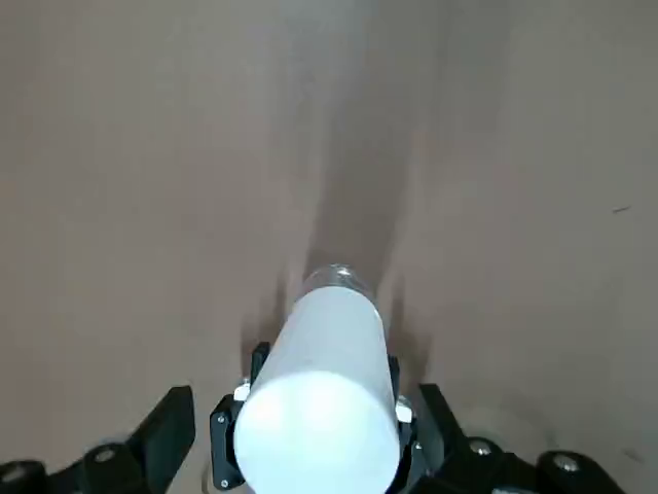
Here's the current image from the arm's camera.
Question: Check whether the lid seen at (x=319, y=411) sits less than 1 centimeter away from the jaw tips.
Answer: no

